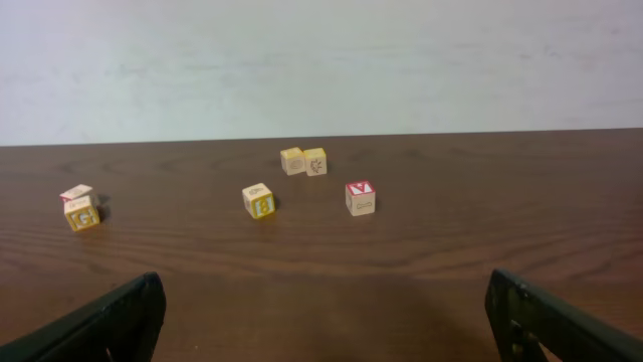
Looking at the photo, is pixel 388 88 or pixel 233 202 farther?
pixel 388 88

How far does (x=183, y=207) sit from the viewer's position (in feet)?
1.456

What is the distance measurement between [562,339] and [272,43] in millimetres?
554

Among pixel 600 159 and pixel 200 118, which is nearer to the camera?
pixel 600 159

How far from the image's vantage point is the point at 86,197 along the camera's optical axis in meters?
0.422

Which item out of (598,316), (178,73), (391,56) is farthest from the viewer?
(178,73)

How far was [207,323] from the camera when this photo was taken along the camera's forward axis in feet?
0.936

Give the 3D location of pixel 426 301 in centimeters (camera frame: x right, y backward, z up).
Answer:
(9.5, -28.7, -10.7)

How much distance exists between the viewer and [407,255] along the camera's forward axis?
1.098 ft

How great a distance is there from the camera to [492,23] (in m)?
0.492

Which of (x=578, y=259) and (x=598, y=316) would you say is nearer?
(x=598, y=316)

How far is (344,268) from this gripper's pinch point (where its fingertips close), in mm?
240

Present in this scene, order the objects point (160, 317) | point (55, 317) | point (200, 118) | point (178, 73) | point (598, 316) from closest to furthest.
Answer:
1. point (160, 317)
2. point (598, 316)
3. point (55, 317)
4. point (178, 73)
5. point (200, 118)

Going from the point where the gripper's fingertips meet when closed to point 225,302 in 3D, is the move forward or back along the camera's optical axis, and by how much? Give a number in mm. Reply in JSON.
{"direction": "forward", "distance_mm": 208}

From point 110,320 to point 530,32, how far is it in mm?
616

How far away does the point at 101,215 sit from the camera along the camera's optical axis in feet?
1.443

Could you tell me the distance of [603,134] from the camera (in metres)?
0.538

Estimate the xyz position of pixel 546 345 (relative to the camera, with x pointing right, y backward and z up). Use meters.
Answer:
(0.047, -0.067, -0.034)

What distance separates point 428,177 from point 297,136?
0.854 ft

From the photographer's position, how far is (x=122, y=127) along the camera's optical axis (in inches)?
25.38

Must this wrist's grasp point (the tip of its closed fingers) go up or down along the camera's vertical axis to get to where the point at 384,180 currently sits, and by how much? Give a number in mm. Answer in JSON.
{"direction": "up", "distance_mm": 34}

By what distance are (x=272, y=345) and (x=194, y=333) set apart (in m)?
0.071

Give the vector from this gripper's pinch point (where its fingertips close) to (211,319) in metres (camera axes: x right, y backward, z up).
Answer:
(-0.095, -0.193, -0.089)

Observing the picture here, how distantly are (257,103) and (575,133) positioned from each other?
0.552 m

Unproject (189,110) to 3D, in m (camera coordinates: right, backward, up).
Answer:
(-0.243, -0.612, 0.131)

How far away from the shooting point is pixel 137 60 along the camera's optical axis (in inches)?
22.68

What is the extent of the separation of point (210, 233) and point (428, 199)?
27.3cm
